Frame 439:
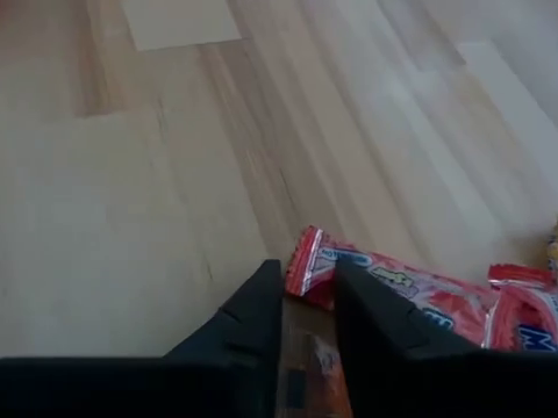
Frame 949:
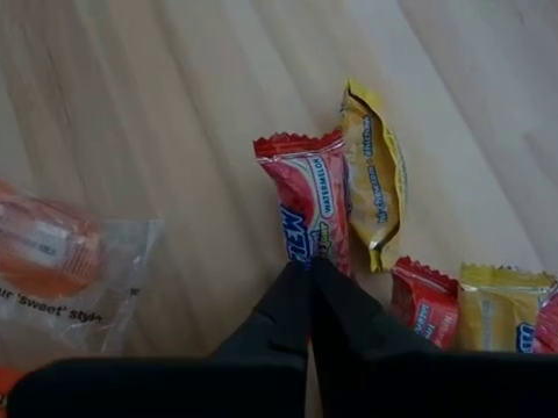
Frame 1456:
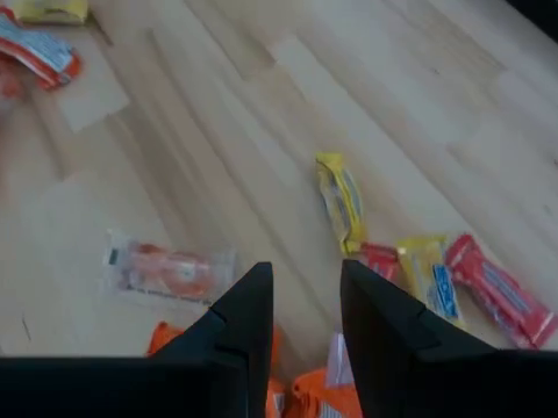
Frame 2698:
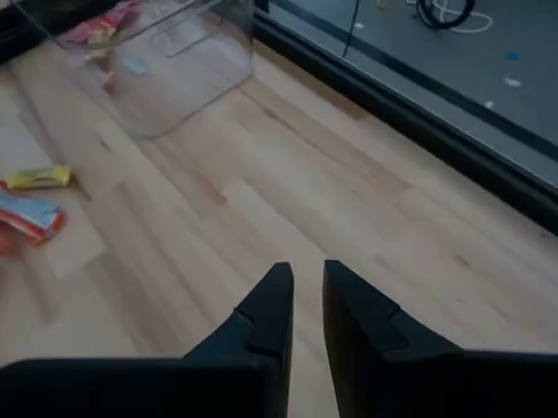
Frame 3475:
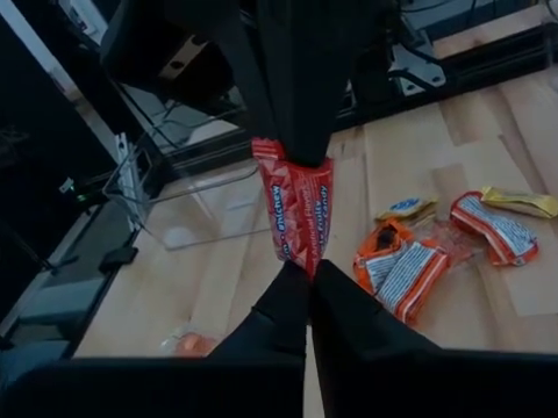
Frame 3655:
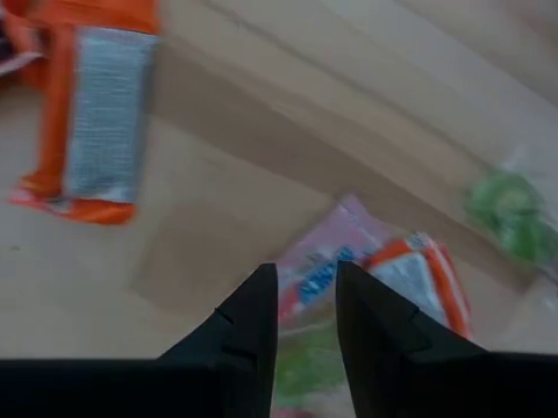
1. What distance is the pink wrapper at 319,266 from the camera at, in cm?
Roughly 15.9 centimeters.
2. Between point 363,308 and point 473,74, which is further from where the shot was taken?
The more distant is point 473,74.
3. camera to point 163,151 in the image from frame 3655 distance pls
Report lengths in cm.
Looks like 14.9 centimeters.
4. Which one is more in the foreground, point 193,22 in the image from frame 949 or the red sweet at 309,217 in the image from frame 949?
The red sweet at 309,217 in the image from frame 949 sits closer.
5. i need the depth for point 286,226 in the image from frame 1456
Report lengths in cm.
About 21.4 centimeters from the camera.
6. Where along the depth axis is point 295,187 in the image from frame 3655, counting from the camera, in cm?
Around 15.6 centimeters.
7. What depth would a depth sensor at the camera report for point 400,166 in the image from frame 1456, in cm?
The camera is 22.5 centimeters from point 400,166 in the image from frame 1456.
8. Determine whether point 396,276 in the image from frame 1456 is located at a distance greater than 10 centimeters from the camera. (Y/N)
Y
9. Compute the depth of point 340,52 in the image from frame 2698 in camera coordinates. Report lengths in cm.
Depth: 174.7 centimeters.
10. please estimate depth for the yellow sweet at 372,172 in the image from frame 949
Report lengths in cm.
Around 11.2 centimeters.
